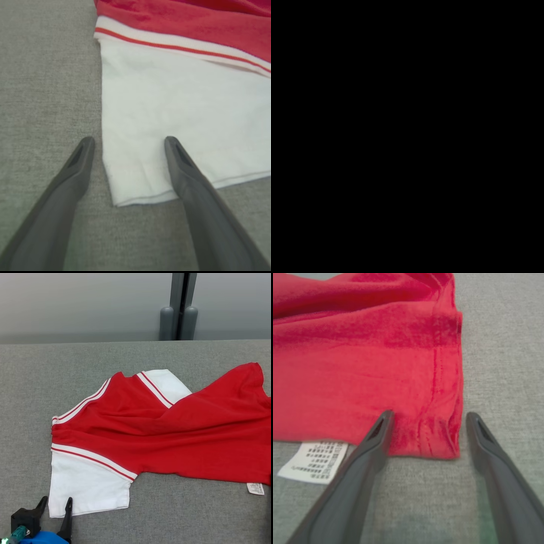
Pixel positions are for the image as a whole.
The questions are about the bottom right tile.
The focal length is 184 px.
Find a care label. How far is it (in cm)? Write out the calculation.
Position in the image: (314, 461)
Edge pixels: (309, 482), (315, 441)
Span in the image = sqrt((315 - 309)^2 + (482 - 441)^2) = 41 px
Physical span: about 2.1 cm
Distance from the camera = focal length * physical span / span in the image = 184 * 2.1 / 41 = 9.4 cm
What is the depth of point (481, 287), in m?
0.190
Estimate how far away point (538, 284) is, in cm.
19.4
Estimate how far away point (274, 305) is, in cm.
13.0
